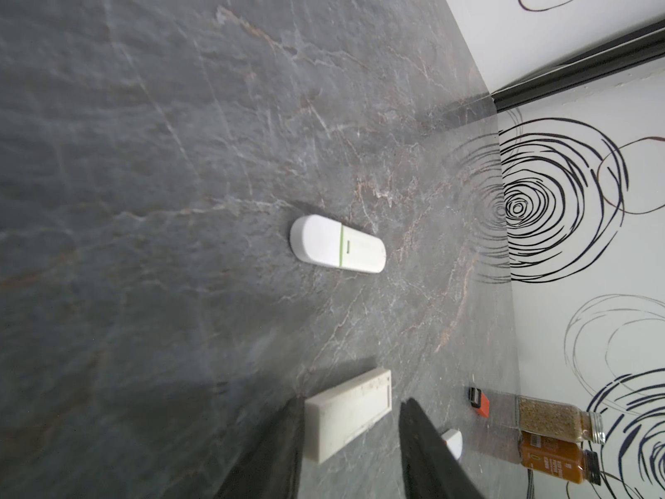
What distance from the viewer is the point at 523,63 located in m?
0.502

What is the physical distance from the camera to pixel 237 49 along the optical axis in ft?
0.304

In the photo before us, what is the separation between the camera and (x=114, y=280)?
0.210ft

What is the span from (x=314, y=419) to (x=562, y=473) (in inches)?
22.22

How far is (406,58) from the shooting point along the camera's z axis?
0.661ft

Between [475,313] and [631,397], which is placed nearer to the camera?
[475,313]

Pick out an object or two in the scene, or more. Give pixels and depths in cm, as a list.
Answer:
- flat white drive (348,412): 10.8 cm

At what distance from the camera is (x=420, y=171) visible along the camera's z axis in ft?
0.678

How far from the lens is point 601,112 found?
19.27 inches

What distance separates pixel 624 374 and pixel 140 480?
0.726m

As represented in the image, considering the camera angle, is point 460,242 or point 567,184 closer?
point 460,242

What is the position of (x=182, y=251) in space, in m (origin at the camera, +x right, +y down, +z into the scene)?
(-0.038, 0.001, 0.075)

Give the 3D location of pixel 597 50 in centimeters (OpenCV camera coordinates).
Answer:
(48.6, -34.2, 48.5)

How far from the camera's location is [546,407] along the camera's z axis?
44.1cm

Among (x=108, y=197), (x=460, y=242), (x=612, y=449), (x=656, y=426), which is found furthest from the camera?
(x=612, y=449)

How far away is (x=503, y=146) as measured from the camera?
592 mm

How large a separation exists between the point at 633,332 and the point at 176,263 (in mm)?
713

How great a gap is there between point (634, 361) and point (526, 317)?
6.83 inches
